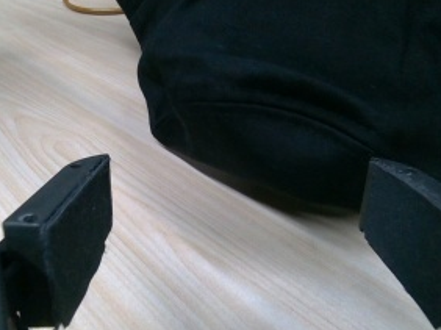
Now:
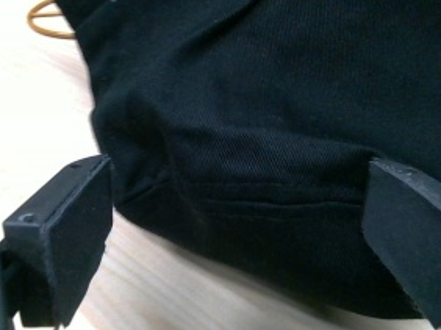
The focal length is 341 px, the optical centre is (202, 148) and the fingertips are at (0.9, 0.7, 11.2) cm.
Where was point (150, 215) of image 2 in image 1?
[170, 135]
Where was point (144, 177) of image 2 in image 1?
[165, 109]
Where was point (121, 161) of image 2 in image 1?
[151, 97]
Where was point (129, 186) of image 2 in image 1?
[157, 116]
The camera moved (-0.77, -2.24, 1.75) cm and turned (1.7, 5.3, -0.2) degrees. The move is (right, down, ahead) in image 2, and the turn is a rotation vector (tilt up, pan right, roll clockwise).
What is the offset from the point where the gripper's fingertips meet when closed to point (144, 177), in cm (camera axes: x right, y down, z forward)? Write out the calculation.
In image 1: (165, 109)
Lens distortion: small
Corrected for the turn = (165, 109) rotated by (-1.7, -5.3, 0.2) degrees = (133, 119)
Disparity in y = 119 - 177 = -58 px
Pixels from centre = 119 - 148 = -29 px
Depth = (focal length * move down - pixels from centre * move ahead) / disparity = (341 * (-2.24) - (-29) * 1.75) / (-58) = (-763.84 - (-50.75)) / (-58) = -713.09 / (-58) = 12.3 cm
Right of the camera = (x - centre x) * depth / focal length = (144 - 202) * 12.3 / 341 = -2.1 cm
Down from the camera = (y - centre y) * depth / focal length = (177 - 148) * 12.3 / 341 = 1.0 cm
Offset = (right, down, depth) - fingertips = (-2.1, 1.0, 12.3) - (0.9, 0.7, 11.2) = (-3.0, 0.3, 1.1) cm
Between the fingers? maybe
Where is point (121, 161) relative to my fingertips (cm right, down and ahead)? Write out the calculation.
In image 1: (151, 97)
Lens distortion: small
Corrected for the turn = (151, 97) rotated by (-1.7, -5.3, 0.2) degrees = (119, 106)
Disparity in y = 106 - 161 = -55 px
Pixels from centre = 106 - 148 = -42 px
Depth = (focal length * move down - pixels from centre * move ahead) / disparity = (341 * (-2.24) - (-42) * 1.75) / (-55) = (-763.84 - (-73.5)) / (-55) = -690.34 / (-55) = 12.6 cm
Right of the camera = (x - centre x) * depth / focal length = (121 - 202) * 12.6 / 341 = -3.0 cm
Down from the camera = (y - centre y) * depth / focal length = (161 - 148) * 12.6 / 341 = 0.5 cm
Offset = (right, down, depth) - fingertips = (-3.0, 0.5, 12.6) - (0.9, 0.7, 11.2) = (-3.9, -0.2, 1.4) cm
Between the fingers? maybe
